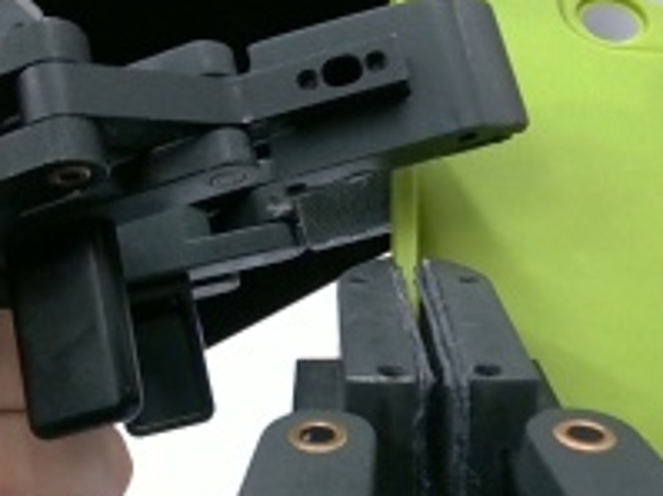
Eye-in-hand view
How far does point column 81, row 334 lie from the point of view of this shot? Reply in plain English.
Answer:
Point column 81, row 334 appears at a camera distance of 9.4cm.
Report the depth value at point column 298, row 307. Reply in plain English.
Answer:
Looking through the camera, point column 298, row 307 is about 49.0cm away.
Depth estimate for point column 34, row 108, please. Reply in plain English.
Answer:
The camera sees point column 34, row 108 at a depth of 7.7cm.
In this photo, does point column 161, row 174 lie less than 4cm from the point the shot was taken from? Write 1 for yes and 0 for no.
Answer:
0
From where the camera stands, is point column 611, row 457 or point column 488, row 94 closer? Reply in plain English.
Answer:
Of point column 611, row 457 and point column 488, row 94, nearest the camera position is point column 611, row 457.
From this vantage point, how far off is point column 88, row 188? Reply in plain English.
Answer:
The estimated depth of point column 88, row 188 from the camera is 8.4cm.
